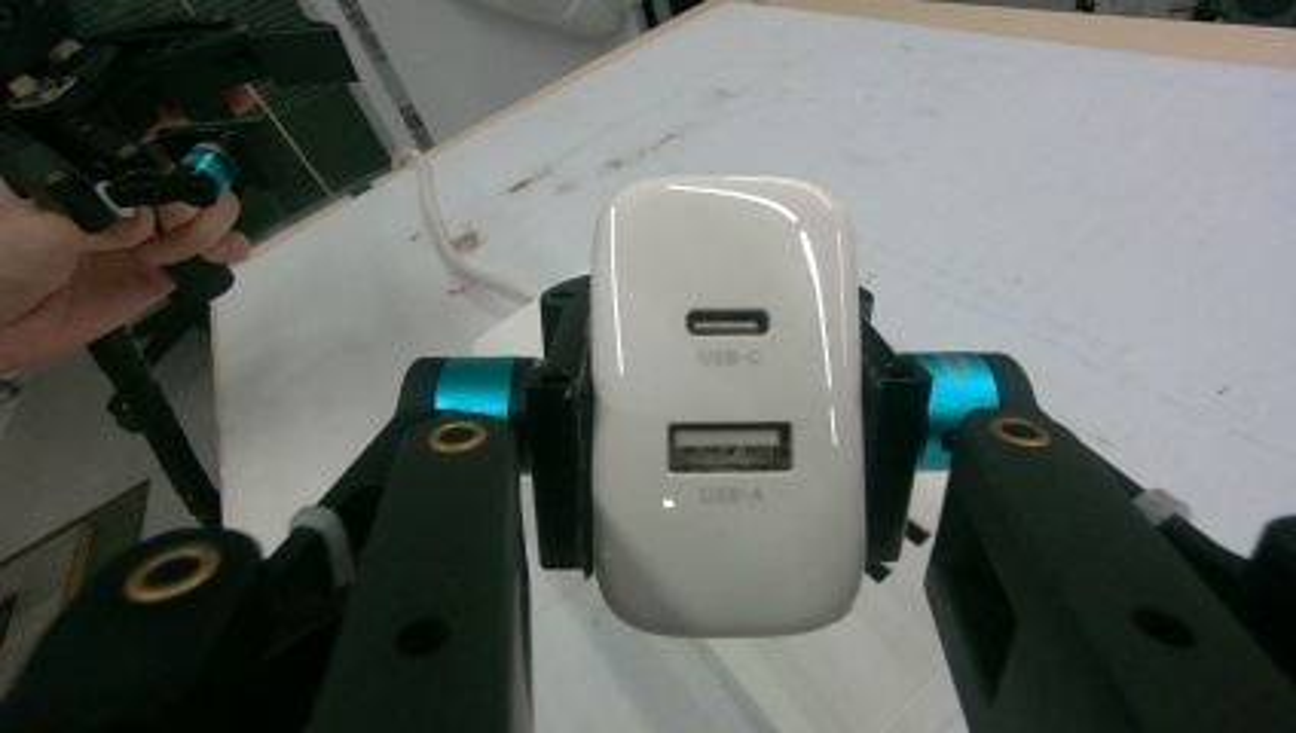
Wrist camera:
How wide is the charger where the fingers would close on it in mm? 34 mm
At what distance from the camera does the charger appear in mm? 84 mm
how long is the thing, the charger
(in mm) 59 mm
